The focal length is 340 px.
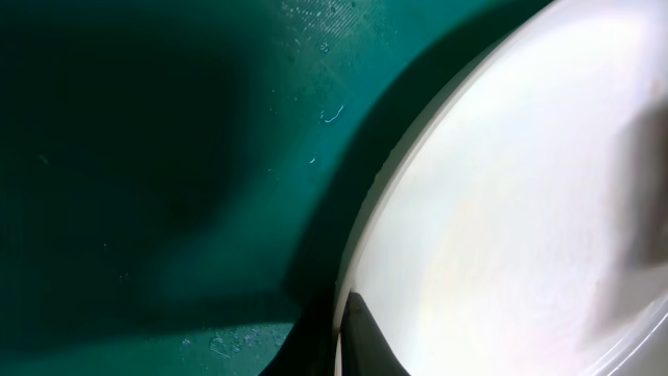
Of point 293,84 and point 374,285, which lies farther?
point 374,285

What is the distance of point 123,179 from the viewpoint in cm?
7.1

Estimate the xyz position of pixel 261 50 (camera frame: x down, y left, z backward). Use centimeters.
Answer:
(-2.9, 1.6, -7.1)

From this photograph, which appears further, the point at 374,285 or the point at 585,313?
the point at 585,313

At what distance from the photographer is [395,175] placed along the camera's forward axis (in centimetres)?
8.7

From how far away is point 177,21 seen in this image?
6.5 cm

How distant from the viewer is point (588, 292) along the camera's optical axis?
132 millimetres

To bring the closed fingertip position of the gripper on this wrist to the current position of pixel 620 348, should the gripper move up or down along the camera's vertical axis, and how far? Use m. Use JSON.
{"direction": "down", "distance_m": 0.037}

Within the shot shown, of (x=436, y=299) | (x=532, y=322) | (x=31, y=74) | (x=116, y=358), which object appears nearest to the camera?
(x=31, y=74)

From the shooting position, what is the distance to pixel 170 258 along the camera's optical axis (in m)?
0.080

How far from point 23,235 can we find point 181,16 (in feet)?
0.180

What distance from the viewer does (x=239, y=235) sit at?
0.084 m

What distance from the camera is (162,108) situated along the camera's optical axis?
0.069 m

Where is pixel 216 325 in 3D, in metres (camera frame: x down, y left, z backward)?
(0.036, 0.032, -0.090)

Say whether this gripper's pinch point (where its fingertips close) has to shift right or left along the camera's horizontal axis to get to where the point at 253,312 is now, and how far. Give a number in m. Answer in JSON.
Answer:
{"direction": "left", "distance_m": 0.022}

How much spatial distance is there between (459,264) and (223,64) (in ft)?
0.286

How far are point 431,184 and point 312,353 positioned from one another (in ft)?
0.173

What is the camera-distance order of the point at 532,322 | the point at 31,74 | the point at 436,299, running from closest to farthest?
1. the point at 31,74
2. the point at 436,299
3. the point at 532,322

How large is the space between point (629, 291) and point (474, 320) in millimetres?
78

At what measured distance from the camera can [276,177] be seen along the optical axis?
0.082m

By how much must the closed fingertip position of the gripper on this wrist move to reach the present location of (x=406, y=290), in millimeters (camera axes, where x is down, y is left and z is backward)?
(-3, -22, -7)

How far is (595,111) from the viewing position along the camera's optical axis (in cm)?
10.2

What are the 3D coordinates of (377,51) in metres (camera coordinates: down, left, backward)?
(-0.031, -0.009, -0.075)

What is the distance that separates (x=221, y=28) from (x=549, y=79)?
0.280 feet

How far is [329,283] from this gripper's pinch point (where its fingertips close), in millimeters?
7

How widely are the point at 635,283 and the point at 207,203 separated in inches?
6.67

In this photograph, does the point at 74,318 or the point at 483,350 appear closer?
the point at 74,318
